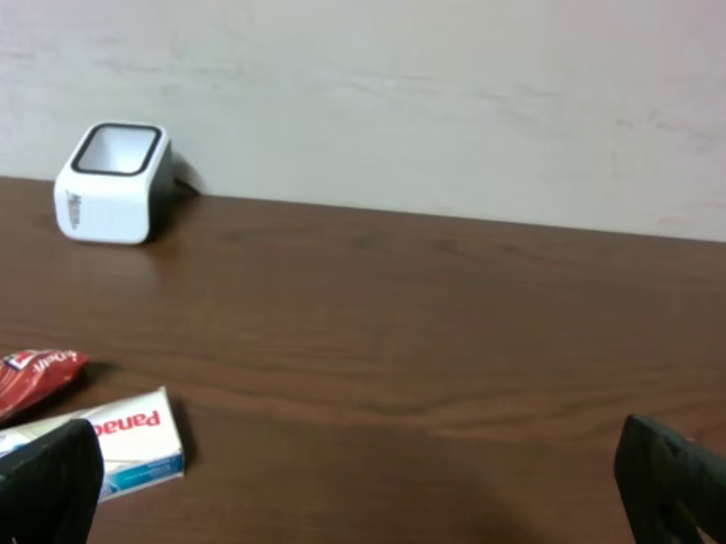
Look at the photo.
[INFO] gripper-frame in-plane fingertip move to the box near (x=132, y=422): Left: 12 centimetres, down: 11 centimetres
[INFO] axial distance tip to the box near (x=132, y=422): 14 centimetres
